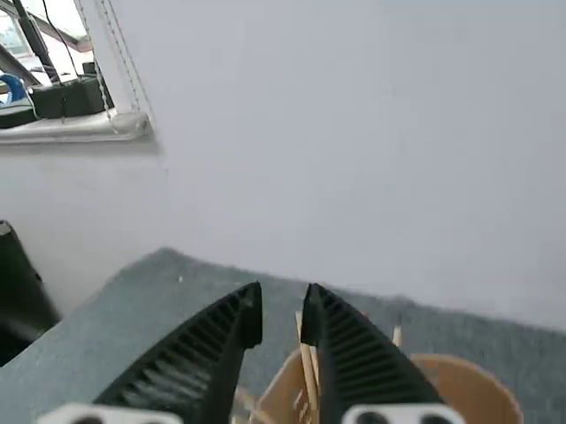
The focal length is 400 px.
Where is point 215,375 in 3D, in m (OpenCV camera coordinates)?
(-0.014, 0.035, 0.085)

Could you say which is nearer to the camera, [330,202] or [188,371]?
[188,371]

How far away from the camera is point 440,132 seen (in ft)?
1.29

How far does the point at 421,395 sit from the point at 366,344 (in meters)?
0.02

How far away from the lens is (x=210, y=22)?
0.47 metres

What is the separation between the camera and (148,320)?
0.58 metres

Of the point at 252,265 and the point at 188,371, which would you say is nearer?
the point at 188,371

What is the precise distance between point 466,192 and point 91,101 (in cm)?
59.6

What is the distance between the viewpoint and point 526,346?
39.6 cm

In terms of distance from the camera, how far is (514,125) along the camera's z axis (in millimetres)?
357

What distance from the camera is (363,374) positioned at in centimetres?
8.6

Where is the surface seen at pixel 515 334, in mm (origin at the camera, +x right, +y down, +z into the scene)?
(239, 129, 410)

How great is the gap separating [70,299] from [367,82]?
1.04m

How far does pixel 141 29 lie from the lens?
1.718 ft

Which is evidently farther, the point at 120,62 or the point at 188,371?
the point at 120,62

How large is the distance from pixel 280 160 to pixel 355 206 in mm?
111

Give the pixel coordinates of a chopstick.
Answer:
(307, 362)

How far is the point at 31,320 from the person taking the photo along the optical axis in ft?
3.49
